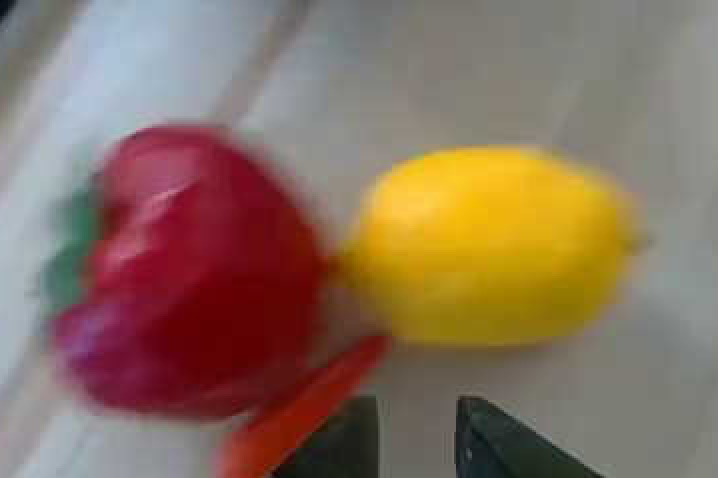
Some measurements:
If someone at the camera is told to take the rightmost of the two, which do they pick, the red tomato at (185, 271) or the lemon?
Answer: the lemon
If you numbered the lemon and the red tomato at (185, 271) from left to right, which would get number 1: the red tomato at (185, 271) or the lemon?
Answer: the red tomato
